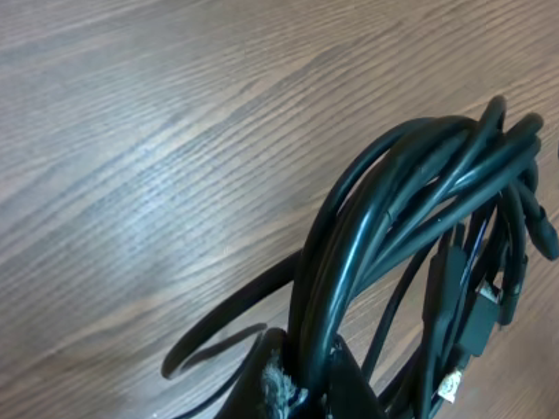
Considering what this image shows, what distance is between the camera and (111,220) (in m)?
0.357

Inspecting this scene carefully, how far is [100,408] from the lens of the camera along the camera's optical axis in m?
0.339

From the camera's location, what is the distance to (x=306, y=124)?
42.3 cm

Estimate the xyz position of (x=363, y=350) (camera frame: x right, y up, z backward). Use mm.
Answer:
(79, -132, -415)

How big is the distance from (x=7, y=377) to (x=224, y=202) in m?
0.197

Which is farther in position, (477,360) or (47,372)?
(477,360)

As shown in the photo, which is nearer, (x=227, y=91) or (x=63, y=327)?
(x=63, y=327)

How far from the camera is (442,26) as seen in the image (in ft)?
1.631

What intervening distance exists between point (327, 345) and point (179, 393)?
1.026 feet

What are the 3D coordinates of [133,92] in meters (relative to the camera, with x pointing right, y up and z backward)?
(-0.119, 0.097, -0.374)

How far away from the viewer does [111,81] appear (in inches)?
14.54

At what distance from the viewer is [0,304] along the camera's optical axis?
1.072 ft

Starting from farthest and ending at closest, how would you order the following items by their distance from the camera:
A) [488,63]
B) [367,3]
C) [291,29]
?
[488,63] > [367,3] > [291,29]

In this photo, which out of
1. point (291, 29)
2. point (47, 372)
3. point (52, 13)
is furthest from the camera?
point (291, 29)

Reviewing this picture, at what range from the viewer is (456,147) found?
0.315ft

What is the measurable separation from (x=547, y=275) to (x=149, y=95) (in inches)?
18.58

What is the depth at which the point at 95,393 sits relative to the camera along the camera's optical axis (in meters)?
0.339

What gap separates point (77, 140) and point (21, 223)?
0.073 metres

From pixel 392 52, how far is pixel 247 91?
0.567ft

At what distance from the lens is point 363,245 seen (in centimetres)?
8.5

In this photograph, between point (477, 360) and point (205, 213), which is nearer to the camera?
point (205, 213)

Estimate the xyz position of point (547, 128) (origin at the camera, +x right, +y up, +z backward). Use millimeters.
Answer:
(337, 102, -533)

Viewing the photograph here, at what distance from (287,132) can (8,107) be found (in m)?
0.221
